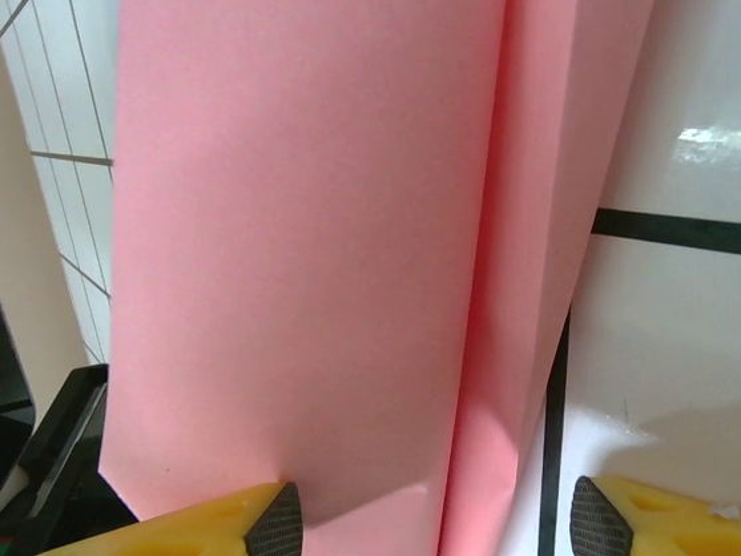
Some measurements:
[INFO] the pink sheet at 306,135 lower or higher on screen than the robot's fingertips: Higher.
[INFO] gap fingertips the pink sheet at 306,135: 7 cm.
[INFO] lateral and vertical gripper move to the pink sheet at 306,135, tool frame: 2 cm to the left; 6 cm up.
